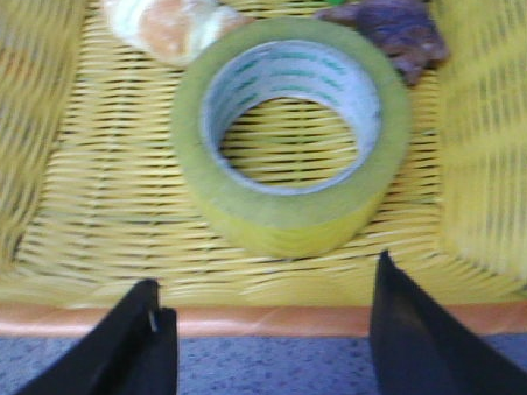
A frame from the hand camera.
<question>Work out how much the end effector should move sideways and vertically to point at the tape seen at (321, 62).</question>
<answer>right 2.7 centimetres; up 1.5 centimetres</answer>
<question>Determine the left-right offset of the yellow basket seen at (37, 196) from the fingertips.</question>
<answer>left 11.9 centimetres</answer>
<question>Determine the axial distance between the fingertips and the tape.</question>
<answer>approx. 19.1 centimetres</answer>
<question>How much more forward travel do the fingers need to be level with the yellow basket?</question>
<answer>approx. 17.6 centimetres</answer>
